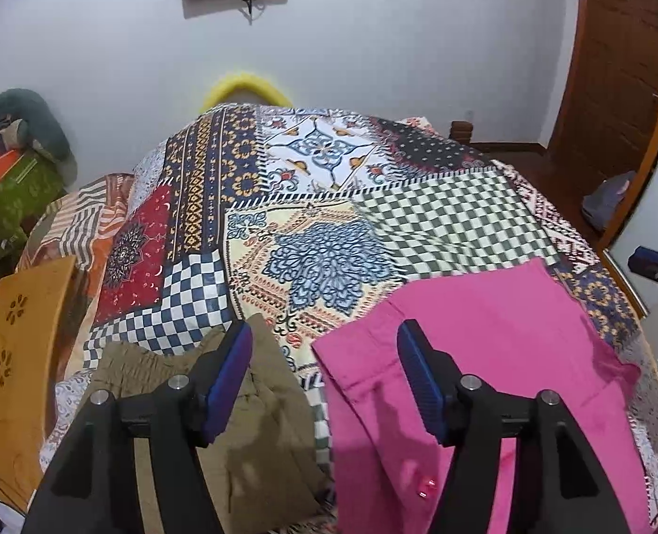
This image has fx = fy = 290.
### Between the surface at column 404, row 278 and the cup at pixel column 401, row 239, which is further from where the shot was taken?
Not in this picture.

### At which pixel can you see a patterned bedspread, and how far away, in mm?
column 324, row 213, 369 mm

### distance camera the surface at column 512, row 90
1303 mm.

